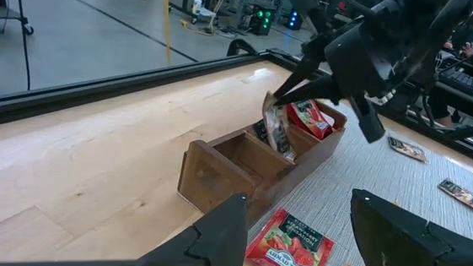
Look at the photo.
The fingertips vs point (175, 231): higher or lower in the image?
higher
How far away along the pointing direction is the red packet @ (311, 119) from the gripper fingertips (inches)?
approx. 10.7 inches
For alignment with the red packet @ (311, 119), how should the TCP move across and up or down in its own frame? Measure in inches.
1.7 inches to the right, 1.4 inches down
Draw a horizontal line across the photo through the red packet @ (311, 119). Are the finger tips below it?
yes
